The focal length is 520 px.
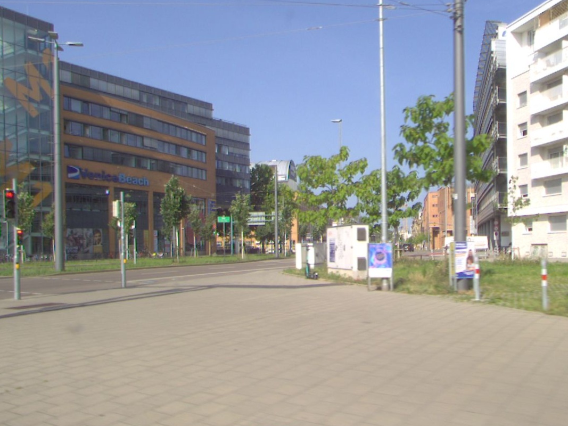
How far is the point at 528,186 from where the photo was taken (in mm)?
46145

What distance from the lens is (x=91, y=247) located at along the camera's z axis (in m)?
78.9

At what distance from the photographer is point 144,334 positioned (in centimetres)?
818

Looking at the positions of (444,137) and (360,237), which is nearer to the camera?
(444,137)

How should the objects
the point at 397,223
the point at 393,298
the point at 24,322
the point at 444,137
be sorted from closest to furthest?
the point at 24,322 < the point at 393,298 < the point at 444,137 < the point at 397,223

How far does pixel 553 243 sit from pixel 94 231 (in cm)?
6253

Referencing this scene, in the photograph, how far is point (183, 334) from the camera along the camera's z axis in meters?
8.10

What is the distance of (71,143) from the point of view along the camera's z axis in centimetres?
7742

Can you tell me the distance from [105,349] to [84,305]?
624 cm

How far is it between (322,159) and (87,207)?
6201 cm

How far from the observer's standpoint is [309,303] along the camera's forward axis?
11.5 meters

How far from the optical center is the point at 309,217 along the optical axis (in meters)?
24.8

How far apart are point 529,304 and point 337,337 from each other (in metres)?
4.40

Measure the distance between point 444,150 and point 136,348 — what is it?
11116 mm

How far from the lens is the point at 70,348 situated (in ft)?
24.2

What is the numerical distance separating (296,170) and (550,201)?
29358 mm

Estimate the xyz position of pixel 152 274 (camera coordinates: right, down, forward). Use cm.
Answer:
(-669, 309, 2757)

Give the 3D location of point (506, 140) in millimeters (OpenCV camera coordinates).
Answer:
(22832, -7144, 52152)

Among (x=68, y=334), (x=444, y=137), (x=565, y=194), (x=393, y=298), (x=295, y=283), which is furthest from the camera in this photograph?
(x=565, y=194)

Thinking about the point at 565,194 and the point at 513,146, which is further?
the point at 513,146

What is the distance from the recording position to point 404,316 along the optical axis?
8958mm

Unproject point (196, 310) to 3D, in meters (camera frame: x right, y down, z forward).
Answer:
(-1.79, 1.96, 11.04)
